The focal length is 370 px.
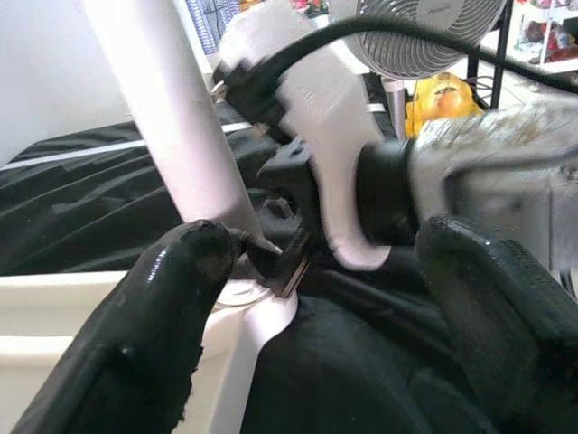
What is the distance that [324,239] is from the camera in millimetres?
157

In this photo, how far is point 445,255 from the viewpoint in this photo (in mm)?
83

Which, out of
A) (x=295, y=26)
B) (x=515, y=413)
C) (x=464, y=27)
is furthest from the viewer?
(x=464, y=27)

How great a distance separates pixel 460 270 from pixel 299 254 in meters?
0.10

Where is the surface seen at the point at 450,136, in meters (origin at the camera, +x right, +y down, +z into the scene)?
(0.057, -0.030, 0.134)

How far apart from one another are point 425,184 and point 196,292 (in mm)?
94

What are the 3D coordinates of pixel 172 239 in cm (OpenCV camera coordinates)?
(-2.6, 0.4, 7.9)

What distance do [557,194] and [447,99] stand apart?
90.1 centimetres

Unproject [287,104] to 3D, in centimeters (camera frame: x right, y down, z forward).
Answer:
(-0.2, -3.8, 12.4)

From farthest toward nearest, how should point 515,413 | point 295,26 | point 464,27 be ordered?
point 464,27 > point 295,26 > point 515,413

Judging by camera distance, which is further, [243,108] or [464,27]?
[464,27]

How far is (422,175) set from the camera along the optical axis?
0.13 meters

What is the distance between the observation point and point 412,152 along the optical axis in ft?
0.45

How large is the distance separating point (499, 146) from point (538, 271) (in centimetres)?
7.1

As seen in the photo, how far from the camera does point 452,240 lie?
0.08 m

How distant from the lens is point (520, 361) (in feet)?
0.20

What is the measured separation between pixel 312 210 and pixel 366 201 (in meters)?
0.02

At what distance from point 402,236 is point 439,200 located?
0.071ft

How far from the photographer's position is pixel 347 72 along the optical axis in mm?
133

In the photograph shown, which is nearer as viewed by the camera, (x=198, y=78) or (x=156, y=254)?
(x=156, y=254)

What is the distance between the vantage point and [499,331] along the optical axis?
64 mm

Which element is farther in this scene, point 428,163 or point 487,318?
point 428,163

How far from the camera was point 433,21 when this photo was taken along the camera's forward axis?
0.51m
